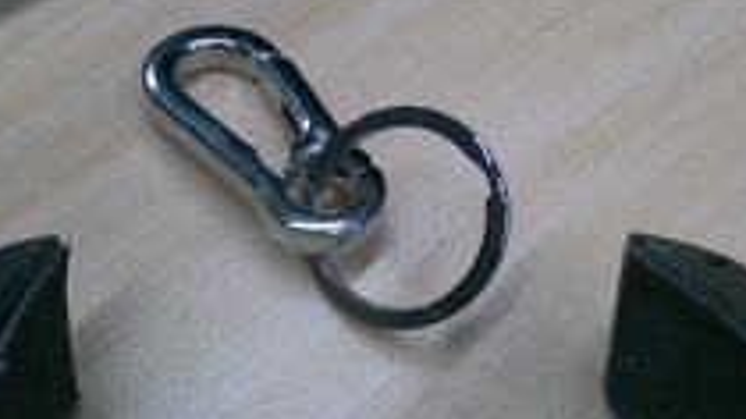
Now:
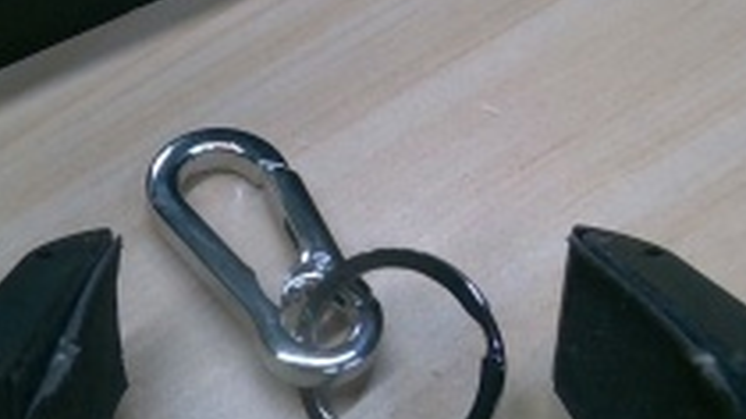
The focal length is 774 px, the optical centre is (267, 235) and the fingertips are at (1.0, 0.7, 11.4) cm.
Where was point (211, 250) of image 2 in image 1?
[212, 133]
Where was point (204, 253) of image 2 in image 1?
[205, 137]
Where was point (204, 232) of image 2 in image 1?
[203, 118]
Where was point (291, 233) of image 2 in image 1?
[290, 118]
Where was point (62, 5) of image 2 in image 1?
out of view
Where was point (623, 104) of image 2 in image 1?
out of view
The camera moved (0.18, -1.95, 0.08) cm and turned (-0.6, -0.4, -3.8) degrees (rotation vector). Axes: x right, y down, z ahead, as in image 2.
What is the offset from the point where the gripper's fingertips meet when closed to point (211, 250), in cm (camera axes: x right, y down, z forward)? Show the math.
Match in image 1: (212, 133)
Lens distortion: small
Corrected for the turn = (212, 133) rotated by (0.6, 0.4, 3.8) degrees = (225, 122)
Shift in y = 122 − 250 = -128 px
Pixels from centre = 122 − 235 = -113 px
Depth = (focal length × move down − pixels from centre × move ahead) / shift = (774 × (-1.95) − (-113) × 0.08) / (-128) = (-1509.3 − (-9.04)) / (-128) = -1500.26 / (-128) = 11.7 cm
Right of the camera = (x − centre x) × depth / focal length = (211 − 267) × 11.7 / 774 = -0.8 cm
Down from the camera = (y − centre y) × depth / focal length = (250 − 235) × 11.7 / 774 = 0.2 cm
Offset = (right, down, depth) − fingertips = (-0.8, 0.2, 11.7) − (1.0, 0.7, 11.4) = (-1.8, -0.5, 0.3) cm
Would the fingertips close on that exact spot? yes
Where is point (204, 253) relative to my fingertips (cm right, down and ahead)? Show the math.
Match in image 1: (205, 137)
Lens distortion: small
Corrected for the turn = (205, 137) rotated by (0.6, 0.4, 3.8) degrees = (217, 125)
Shift in y = 125 − 253 = -128 px
Pixels from centre = 125 − 235 = -110 px
Depth = (focal length × move down − pixels from centre × move ahead) / shift = (774 × (-1.95) − (-110) × 0.08) / (-128) = (-1509.3 − (-8.8)) / (-128) = -1500.5 / (-128) = 11.7 cm
Right of the camera = (x − centre x) × depth / focal length = (204 − 267) × 11.7 / 774 = -1.0 cm
Down from the camera = (y − centre y) × depth / focal length = (253 − 235) × 11.7 / 774 = 0.3 cm
Offset = (right, down, depth) − fingertips = (-1.0, 0.3, 11.7) − (1.0, 0.7, 11.4) = (-2.0, -0.4, 0.3) cm
Would the fingertips close on that exact spot? yes
